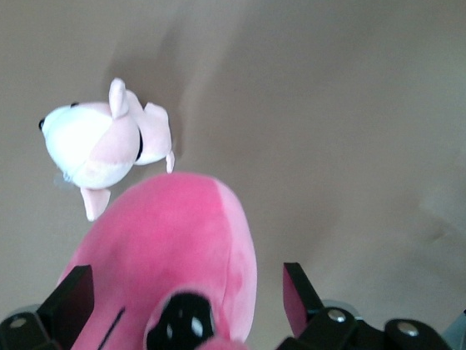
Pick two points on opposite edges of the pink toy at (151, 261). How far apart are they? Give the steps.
Real size ≈ 11.7 cm
Edges: (70, 261), (255, 261)
Size in the image = 255 − 70 = 185 px
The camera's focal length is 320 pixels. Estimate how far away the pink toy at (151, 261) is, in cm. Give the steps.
Distance = focal length × real size / size in the image = 320 × 11.7 / 185 = 20.2 cm
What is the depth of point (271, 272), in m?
0.613
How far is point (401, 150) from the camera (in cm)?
54.0
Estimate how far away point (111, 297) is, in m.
0.171
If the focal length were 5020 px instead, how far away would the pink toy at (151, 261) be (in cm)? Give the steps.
Distance = focal length × real size / size in the image = 5020 × 11.7 / 185 = 317.5 cm
